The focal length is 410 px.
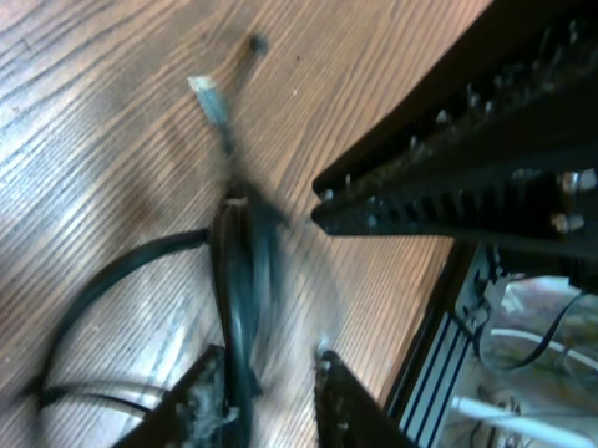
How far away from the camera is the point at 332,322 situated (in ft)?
1.000

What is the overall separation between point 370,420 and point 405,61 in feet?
1.184

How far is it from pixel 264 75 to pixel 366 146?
0.183 metres

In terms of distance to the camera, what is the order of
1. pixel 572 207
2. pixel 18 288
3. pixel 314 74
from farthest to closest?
pixel 314 74 > pixel 18 288 > pixel 572 207

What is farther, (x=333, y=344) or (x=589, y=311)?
(x=589, y=311)

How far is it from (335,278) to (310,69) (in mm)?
155

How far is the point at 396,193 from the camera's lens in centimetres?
10.2

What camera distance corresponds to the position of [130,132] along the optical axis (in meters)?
0.212

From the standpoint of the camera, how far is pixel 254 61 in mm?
264

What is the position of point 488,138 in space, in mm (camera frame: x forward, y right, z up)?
(85, 39, 18)

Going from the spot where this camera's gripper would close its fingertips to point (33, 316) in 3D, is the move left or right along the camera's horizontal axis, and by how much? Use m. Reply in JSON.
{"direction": "left", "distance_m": 0.119}

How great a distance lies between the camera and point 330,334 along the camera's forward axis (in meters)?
0.304

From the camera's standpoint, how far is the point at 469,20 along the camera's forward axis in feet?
1.435

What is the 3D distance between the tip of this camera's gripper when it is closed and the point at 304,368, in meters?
0.204

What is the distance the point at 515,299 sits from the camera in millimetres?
1599

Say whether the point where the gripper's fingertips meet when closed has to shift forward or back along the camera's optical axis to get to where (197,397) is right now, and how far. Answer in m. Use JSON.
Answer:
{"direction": "back", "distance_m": 0.028}

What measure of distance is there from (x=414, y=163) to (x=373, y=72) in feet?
0.882

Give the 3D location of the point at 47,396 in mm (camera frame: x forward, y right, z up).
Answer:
(185, -120, -83)

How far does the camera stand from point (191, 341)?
0.232 m

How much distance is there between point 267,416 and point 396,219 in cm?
20.6

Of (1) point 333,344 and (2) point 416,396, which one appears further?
(2) point 416,396

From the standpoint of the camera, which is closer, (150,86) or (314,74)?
(150,86)

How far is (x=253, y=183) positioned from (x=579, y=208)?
0.191 m

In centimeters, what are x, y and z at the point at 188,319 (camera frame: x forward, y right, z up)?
(23.2, -6.4, -5.5)

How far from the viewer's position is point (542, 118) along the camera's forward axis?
0.079m

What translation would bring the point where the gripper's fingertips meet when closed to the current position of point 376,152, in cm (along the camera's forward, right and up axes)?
(1.2, 2.7, 5.3)

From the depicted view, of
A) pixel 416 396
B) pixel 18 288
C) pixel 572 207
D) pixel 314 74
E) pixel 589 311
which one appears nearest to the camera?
pixel 572 207
